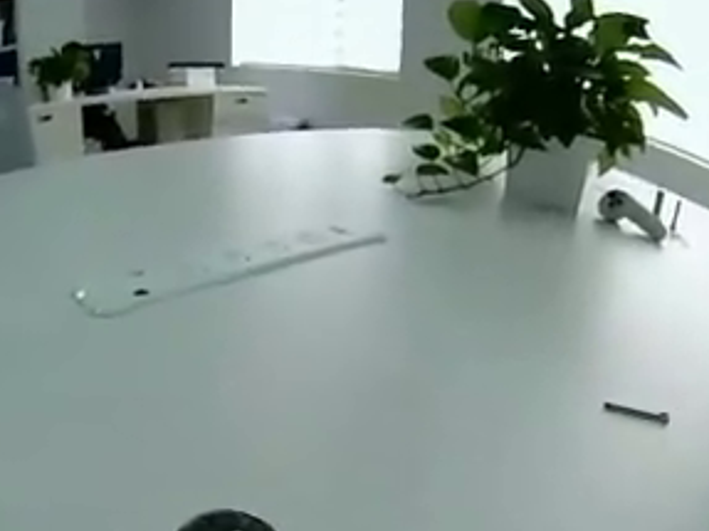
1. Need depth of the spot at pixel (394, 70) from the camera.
About 3.09 m.
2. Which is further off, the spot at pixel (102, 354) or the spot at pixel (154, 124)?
The spot at pixel (154, 124).
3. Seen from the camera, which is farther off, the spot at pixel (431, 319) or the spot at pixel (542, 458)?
The spot at pixel (431, 319).
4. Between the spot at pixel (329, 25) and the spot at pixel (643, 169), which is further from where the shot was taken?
The spot at pixel (329, 25).
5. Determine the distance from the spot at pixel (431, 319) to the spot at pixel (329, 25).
About 3.44 m.
